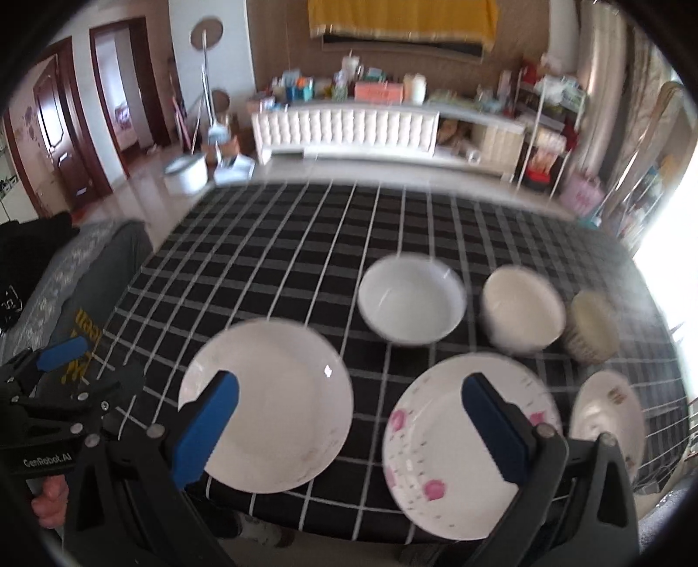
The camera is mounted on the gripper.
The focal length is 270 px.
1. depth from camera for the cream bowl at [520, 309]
291 millimetres
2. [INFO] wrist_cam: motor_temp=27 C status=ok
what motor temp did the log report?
The log reported a motor temperature of 27 C.
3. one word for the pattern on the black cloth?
Checked
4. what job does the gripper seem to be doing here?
sorting or stacking dishes
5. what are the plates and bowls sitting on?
They are on a table covered with a dark cloth.
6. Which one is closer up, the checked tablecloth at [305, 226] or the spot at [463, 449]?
The spot at [463, 449]
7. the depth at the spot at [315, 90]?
1243 millimetres
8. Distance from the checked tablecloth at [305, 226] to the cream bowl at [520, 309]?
353 millimetres
